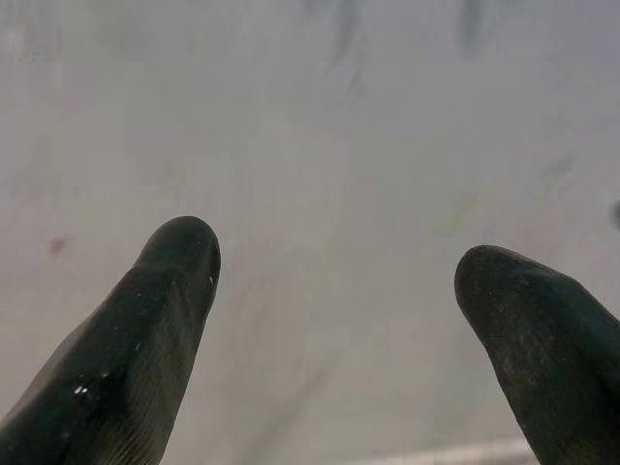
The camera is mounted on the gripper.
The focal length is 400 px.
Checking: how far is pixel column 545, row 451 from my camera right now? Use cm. About 6.9 cm.
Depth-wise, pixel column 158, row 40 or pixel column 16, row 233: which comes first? Pixel column 158, row 40 is the nearer one.
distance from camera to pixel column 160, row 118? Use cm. It's roughly 25.5 cm from the lens.
